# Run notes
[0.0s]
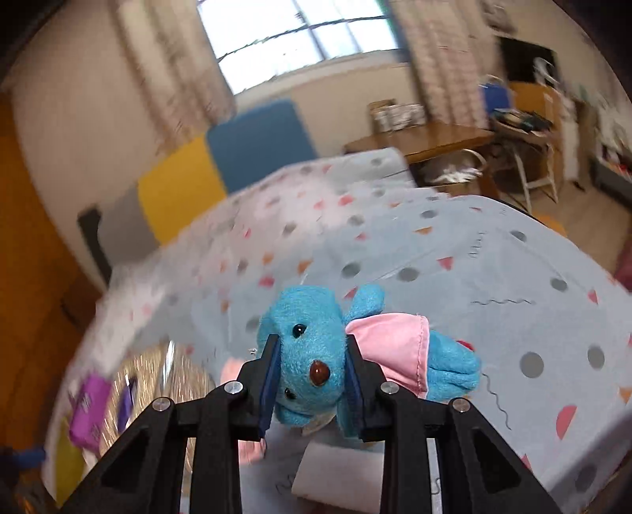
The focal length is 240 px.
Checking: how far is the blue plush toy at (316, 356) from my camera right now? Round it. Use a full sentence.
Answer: From the viewpoint of this photo, the blue plush toy at (316, 356) is 10 cm away.
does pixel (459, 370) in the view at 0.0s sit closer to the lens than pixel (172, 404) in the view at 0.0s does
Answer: no
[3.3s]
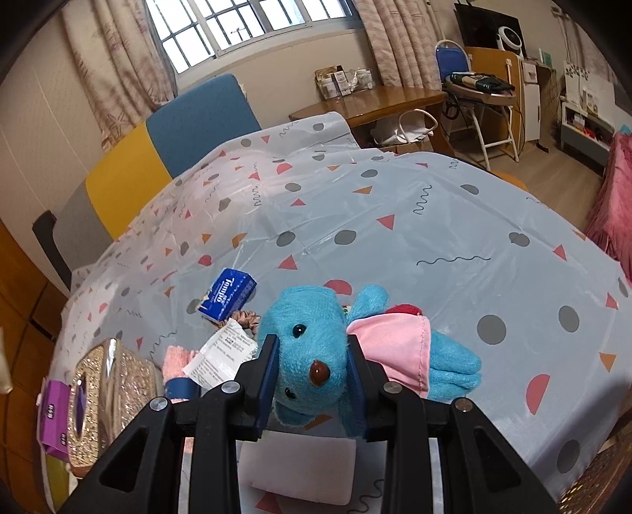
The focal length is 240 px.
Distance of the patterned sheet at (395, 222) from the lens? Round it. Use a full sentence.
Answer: From the look of it, the patterned sheet at (395, 222) is 31 cm from the camera.
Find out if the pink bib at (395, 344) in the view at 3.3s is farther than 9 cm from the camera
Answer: yes
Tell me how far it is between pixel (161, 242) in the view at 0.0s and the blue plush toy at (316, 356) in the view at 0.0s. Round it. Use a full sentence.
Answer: In the real scene, pixel (161, 242) in the view at 0.0s and the blue plush toy at (316, 356) in the view at 0.0s are separated by 107 cm, point to point.
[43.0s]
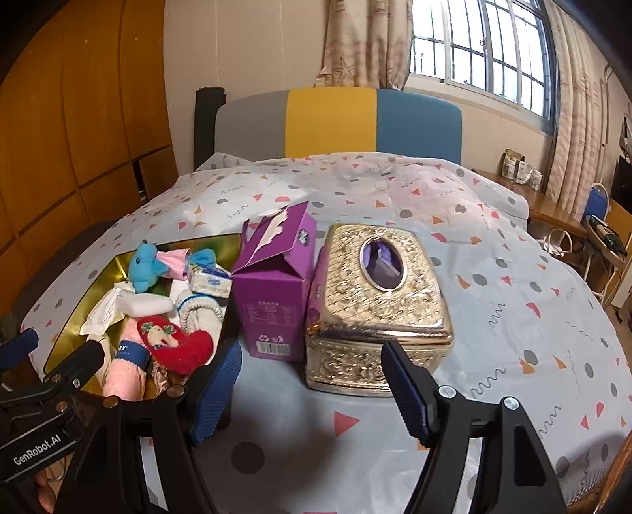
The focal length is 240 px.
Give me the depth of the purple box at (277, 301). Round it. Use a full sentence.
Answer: From the look of it, the purple box at (277, 301) is 20 cm from the camera.
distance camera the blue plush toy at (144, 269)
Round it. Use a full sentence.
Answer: The blue plush toy at (144, 269) is at a depth of 31 cm.
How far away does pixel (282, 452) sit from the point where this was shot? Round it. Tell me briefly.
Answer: The scene depth at pixel (282, 452) is 18 cm.
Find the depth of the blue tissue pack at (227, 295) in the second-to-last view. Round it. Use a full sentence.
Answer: Along the camera's viewing axis, the blue tissue pack at (227, 295) in the second-to-last view is 29 cm out.
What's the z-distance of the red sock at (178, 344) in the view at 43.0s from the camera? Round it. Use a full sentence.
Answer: The camera is separated from the red sock at (178, 344) in the view at 43.0s by 22 cm.
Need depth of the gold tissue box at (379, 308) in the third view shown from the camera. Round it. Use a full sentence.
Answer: The distance from the camera to the gold tissue box at (379, 308) in the third view shown is 18 cm.
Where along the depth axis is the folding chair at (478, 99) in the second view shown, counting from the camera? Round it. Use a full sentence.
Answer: The folding chair at (478, 99) in the second view shown lies at roughly 80 cm from the camera.
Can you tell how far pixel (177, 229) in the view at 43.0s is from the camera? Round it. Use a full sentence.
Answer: The estimated depth of pixel (177, 229) in the view at 43.0s from the camera is 52 cm.
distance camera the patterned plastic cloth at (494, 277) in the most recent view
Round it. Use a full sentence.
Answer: The range from the camera to the patterned plastic cloth at (494, 277) in the most recent view is 36 cm.
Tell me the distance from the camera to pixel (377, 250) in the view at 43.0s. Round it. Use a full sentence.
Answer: From the look of it, pixel (377, 250) in the view at 43.0s is 24 cm from the camera.
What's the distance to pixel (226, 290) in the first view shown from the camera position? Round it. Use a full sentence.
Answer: From the look of it, pixel (226, 290) in the first view shown is 48 cm from the camera.
